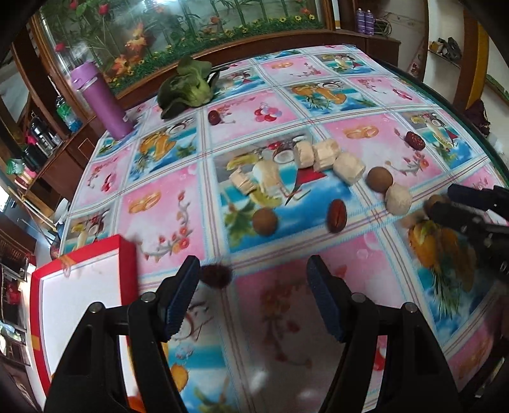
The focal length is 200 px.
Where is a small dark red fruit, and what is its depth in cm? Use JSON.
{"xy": [216, 276], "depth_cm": 15.2}
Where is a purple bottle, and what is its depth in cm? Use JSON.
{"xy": [102, 98], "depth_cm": 27.4}
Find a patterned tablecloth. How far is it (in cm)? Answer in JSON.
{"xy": [178, 203], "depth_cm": 20.5}
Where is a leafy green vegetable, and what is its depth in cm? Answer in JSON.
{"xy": [188, 86], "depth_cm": 28.0}
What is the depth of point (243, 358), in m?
0.112
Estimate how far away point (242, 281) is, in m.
0.146
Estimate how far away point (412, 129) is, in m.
0.194
